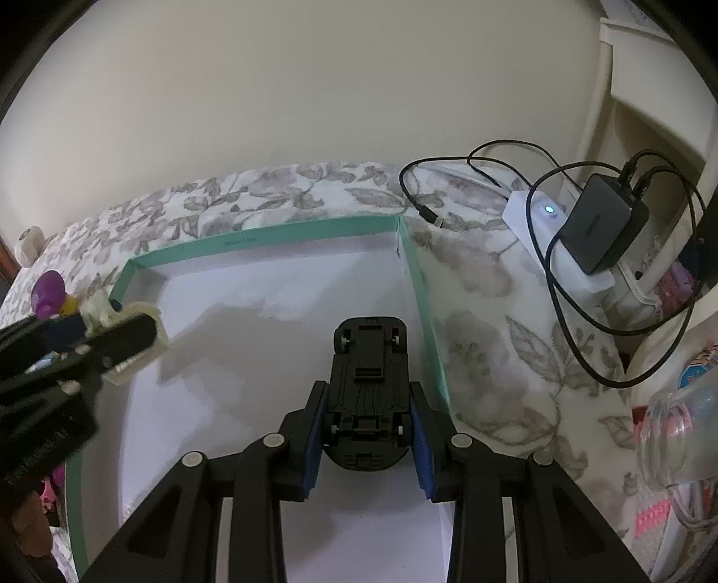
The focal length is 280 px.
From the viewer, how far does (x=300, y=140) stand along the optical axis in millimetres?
298

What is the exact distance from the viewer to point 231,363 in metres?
0.150

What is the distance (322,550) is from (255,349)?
118 mm

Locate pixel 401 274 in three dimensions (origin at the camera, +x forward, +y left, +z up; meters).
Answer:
(0.181, -0.025, 0.028)

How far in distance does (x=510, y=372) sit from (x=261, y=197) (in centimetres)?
27.0

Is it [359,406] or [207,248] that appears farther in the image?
[207,248]

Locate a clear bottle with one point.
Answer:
[673, 435]

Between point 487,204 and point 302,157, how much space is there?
0.242m

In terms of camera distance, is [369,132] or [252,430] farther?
[369,132]

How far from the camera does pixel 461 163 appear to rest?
0.925ft

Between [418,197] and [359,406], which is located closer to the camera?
[359,406]

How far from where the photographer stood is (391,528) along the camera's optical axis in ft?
0.327

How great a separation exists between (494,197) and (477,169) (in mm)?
53

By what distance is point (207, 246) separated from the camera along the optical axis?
17.9cm

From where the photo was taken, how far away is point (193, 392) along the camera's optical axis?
0.456 ft

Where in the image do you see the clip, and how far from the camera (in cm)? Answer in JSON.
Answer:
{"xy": [130, 367], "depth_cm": 11.3}

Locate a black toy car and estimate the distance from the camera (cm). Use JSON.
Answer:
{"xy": [368, 381], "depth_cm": 11.2}

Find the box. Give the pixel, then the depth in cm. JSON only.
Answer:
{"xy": [269, 237], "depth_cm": 18.0}

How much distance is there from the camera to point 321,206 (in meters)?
0.236

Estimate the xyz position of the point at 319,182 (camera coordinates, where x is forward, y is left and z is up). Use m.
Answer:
(0.264, 0.047, 0.140)

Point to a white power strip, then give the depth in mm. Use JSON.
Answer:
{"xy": [538, 215], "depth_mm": 183}

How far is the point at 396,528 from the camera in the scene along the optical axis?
0.326 feet
